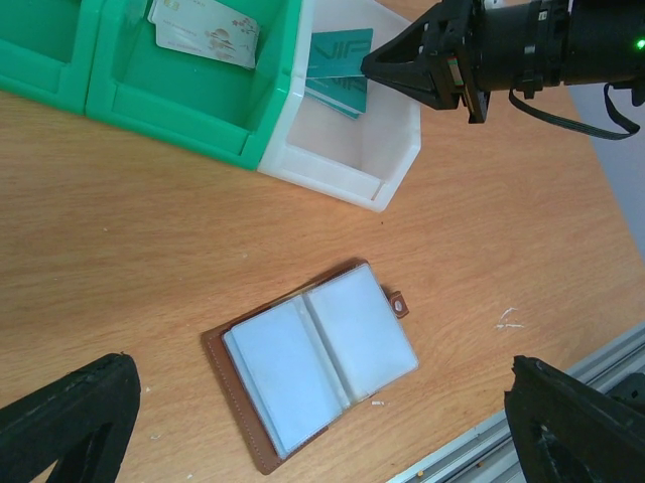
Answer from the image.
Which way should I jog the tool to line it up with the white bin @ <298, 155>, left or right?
Left, that's it.
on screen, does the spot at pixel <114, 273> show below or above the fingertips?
The spot at pixel <114, 273> appears above the fingertips in the image.
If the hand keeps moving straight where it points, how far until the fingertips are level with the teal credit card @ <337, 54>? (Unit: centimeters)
Estimated 34.7 cm.
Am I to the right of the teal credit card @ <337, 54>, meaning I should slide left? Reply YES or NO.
NO.
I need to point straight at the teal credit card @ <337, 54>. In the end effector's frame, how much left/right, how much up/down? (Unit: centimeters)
Move 1.1 cm to the right and 6.6 cm up.
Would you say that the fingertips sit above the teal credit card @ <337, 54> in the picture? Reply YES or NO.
NO.
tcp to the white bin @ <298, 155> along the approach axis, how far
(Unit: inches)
9.2 in.
